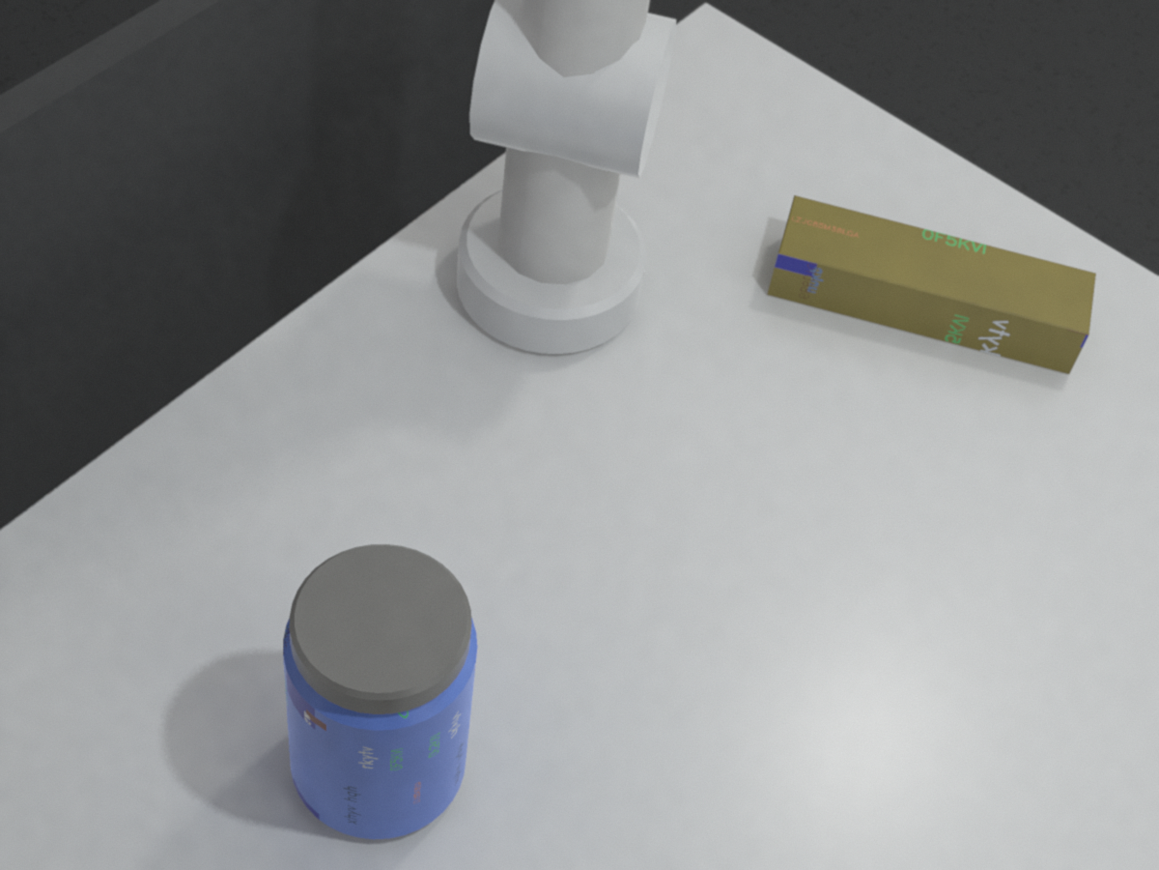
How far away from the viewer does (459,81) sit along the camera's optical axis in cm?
114.1

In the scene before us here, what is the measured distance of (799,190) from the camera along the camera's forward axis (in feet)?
3.385

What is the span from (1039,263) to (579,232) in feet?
0.850

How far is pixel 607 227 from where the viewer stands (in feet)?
2.987

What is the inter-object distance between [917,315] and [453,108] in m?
0.358

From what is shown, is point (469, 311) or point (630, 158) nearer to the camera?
point (630, 158)

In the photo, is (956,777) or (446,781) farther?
(956,777)

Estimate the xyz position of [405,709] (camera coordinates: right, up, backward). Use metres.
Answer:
(-0.066, -0.104, -0.679)

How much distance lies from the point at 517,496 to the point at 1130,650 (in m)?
0.306

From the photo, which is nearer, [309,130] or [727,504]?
[727,504]

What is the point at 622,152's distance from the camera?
82.8 centimetres

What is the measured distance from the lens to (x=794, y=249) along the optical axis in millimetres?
954

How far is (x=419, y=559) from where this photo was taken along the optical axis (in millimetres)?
707

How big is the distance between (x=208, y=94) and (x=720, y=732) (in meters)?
0.427

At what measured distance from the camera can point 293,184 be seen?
3.465ft

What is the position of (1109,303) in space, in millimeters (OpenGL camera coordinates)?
(297, 74, -1002)

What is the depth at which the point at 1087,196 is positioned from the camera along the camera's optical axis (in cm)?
217.4
